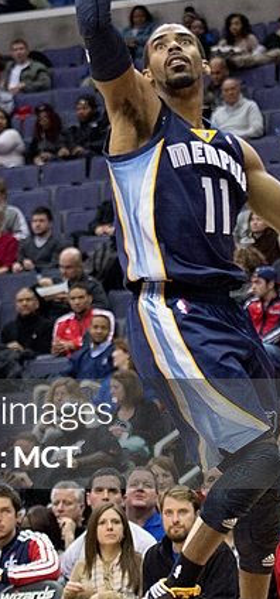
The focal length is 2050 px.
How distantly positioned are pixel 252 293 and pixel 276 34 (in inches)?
246

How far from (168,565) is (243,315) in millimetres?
3805

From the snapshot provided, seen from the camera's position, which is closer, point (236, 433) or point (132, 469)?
point (236, 433)

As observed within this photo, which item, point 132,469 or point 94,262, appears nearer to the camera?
point 132,469

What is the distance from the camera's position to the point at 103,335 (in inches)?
559

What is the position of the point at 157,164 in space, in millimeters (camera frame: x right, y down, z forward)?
(53, -404, 6116)

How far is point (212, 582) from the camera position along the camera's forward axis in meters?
9.96

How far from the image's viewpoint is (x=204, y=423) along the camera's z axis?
6.20m

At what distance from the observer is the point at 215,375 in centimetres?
611

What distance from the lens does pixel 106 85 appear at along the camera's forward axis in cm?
610

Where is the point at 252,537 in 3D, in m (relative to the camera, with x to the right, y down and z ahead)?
(0.35, 0.73, 6.36)

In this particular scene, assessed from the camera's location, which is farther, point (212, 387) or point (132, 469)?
point (132, 469)

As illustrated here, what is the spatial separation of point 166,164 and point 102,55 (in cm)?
39

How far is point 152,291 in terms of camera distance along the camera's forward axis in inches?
243

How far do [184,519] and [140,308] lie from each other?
12.5 ft

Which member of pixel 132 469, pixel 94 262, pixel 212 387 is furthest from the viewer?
pixel 94 262

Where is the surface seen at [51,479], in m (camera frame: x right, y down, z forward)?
(-0.52, 1.07, 12.20)

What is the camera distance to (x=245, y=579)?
6.48m

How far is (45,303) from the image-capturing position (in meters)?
15.6

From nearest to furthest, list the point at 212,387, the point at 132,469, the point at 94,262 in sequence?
the point at 212,387 → the point at 132,469 → the point at 94,262

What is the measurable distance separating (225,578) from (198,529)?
12.6 ft

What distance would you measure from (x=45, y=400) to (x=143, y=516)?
1.65m

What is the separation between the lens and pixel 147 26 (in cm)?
2071
